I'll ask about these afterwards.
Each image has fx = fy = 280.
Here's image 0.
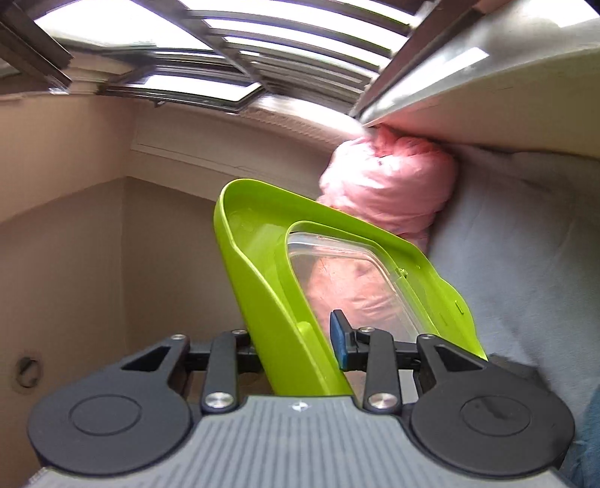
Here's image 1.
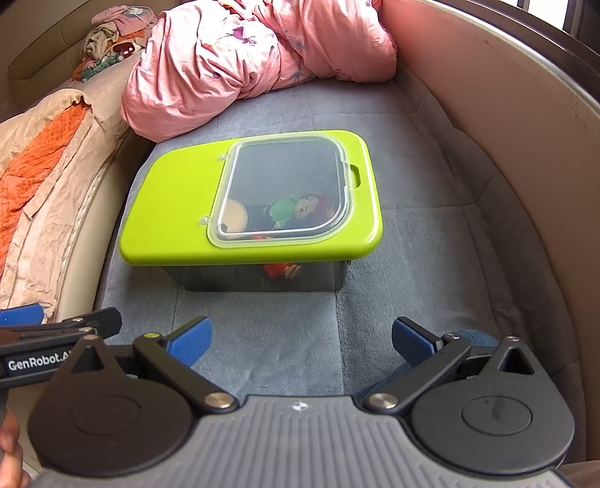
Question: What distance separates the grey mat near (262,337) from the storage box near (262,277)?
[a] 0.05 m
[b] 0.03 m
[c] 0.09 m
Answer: [c] 0.09 m

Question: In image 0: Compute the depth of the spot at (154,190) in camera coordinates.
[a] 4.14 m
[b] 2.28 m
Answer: [b] 2.28 m

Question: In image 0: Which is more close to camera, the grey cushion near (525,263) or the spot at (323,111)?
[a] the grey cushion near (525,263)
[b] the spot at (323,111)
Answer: [a] the grey cushion near (525,263)

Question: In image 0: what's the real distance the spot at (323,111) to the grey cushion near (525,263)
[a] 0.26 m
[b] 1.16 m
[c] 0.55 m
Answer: [b] 1.16 m

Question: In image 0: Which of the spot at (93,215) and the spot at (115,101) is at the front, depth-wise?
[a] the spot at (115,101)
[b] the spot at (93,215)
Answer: [a] the spot at (115,101)

